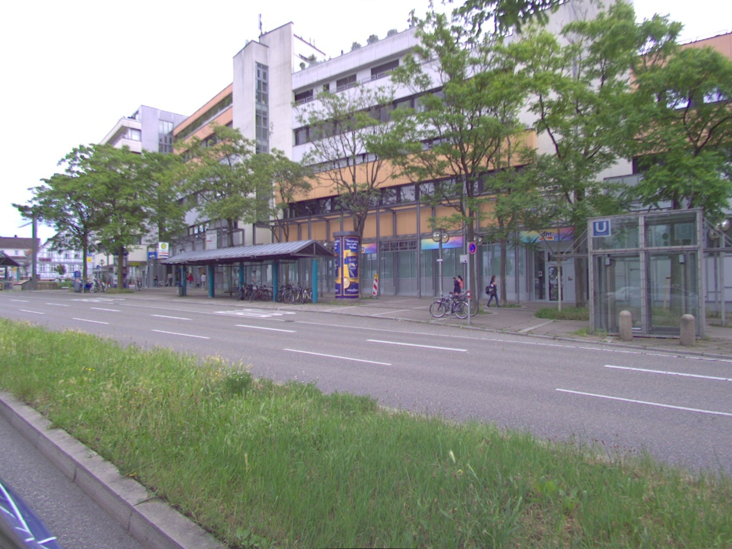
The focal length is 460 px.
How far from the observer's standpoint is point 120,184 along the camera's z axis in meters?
36.9

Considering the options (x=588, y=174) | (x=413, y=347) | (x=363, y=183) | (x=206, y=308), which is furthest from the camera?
(x=363, y=183)

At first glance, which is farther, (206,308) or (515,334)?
(206,308)

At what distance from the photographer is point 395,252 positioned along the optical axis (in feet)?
105

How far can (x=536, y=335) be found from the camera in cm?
1413

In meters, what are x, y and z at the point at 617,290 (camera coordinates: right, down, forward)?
(8.20, 0.52, 14.76)

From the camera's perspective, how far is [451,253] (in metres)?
32.4

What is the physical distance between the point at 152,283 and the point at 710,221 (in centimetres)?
6217

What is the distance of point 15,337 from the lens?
29.4ft

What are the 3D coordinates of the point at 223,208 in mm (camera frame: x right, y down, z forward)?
(-10154, -4549, 32575)

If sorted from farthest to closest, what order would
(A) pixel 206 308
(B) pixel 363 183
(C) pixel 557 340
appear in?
(B) pixel 363 183
(A) pixel 206 308
(C) pixel 557 340

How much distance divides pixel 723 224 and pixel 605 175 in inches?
555

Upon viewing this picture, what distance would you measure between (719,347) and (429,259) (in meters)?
22.6

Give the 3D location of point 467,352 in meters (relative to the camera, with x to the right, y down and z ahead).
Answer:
(2.38, 1.79, 10.69)

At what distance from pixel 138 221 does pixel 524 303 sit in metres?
31.0

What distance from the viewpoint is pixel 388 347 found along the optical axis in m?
11.6

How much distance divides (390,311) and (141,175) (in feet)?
91.8

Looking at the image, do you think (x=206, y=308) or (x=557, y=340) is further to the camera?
(x=206, y=308)

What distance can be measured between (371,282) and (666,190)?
23.2 metres

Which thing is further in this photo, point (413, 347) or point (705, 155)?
point (705, 155)

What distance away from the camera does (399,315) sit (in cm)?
2098

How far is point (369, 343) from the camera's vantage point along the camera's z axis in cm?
1242

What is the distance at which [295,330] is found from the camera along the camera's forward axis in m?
16.1
